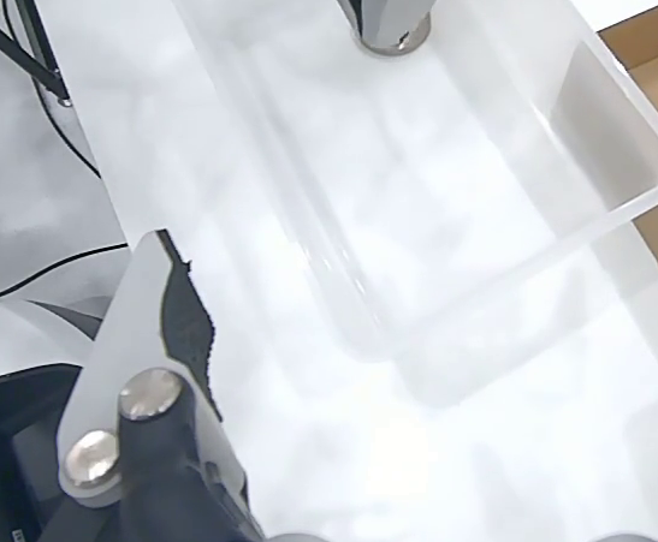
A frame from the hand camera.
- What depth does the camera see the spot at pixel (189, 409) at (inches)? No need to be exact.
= 3
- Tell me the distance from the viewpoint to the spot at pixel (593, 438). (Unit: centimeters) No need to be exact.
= 33
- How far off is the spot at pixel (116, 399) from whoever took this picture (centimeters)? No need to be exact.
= 10
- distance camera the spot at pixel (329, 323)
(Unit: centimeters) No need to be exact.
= 36
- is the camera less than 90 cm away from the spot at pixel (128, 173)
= yep
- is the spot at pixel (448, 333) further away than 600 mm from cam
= nope
